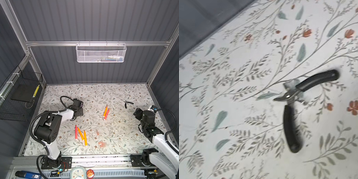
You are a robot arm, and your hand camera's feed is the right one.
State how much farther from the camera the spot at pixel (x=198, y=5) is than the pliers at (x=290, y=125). Just about 24.7 cm.
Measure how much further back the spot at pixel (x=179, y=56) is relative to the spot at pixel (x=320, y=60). Looks like 29.4 cm.
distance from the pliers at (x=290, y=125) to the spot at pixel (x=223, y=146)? The distance is about 11.0 cm.
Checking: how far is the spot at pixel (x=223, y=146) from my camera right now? Around 35.5 cm.
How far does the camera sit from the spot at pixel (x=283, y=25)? 40.1 cm from the camera.
